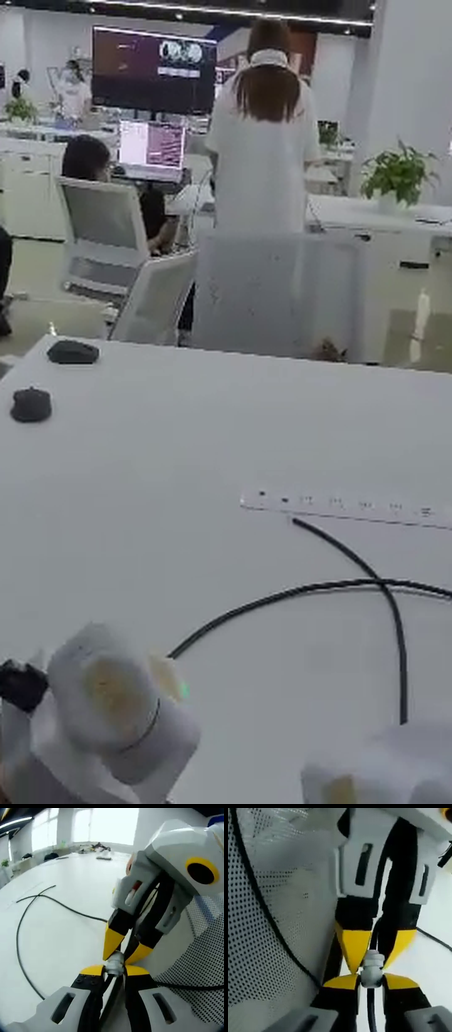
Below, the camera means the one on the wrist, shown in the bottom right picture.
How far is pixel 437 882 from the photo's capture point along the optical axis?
378mm

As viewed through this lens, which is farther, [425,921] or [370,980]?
[425,921]

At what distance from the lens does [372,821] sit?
0.07 meters

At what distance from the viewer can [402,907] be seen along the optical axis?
9.9cm

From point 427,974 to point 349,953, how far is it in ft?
0.69

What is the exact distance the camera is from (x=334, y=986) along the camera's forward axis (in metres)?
0.09

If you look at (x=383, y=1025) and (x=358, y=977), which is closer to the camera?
(x=358, y=977)

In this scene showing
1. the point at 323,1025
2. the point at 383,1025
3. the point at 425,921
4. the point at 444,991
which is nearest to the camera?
the point at 323,1025

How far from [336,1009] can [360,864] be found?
0.273ft

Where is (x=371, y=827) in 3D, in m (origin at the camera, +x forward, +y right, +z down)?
(0.067, 0.015, -0.052)

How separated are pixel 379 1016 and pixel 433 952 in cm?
17.3

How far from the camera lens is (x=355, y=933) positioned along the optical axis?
95 mm

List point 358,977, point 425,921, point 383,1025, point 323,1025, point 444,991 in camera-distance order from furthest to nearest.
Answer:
point 425,921 → point 444,991 → point 383,1025 → point 358,977 → point 323,1025

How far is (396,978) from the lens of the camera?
9.4 centimetres

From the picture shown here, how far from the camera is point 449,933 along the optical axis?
27.8 centimetres

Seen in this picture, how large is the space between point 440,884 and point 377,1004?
0.42 m

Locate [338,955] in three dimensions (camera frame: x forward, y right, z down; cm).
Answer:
(22.9, -0.3, 5.7)

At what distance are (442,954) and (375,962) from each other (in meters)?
0.23

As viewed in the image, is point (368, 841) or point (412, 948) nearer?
point (368, 841)

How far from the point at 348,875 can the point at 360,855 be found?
0.01 meters

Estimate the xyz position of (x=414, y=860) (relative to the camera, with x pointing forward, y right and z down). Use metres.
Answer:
(0.087, 0.052, -0.044)

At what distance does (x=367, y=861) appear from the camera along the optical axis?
78 millimetres

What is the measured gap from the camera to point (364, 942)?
3.91 inches
